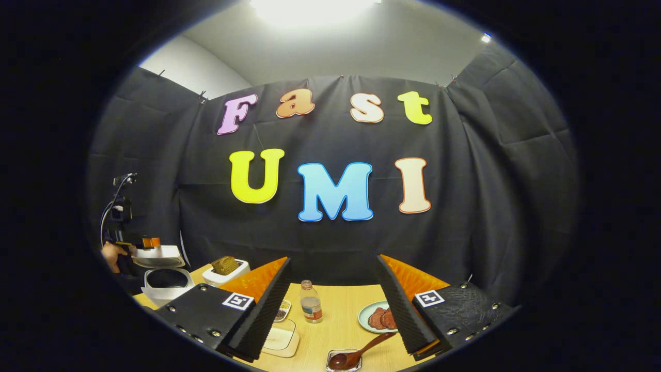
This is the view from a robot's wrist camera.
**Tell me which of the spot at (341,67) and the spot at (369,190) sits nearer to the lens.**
The spot at (369,190) sits closer.

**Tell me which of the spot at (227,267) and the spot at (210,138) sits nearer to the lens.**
The spot at (227,267) sits closer.

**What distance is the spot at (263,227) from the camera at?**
Approximately 0.801m.

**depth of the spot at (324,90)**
Around 0.882m.

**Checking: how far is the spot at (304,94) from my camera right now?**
0.885m or so.

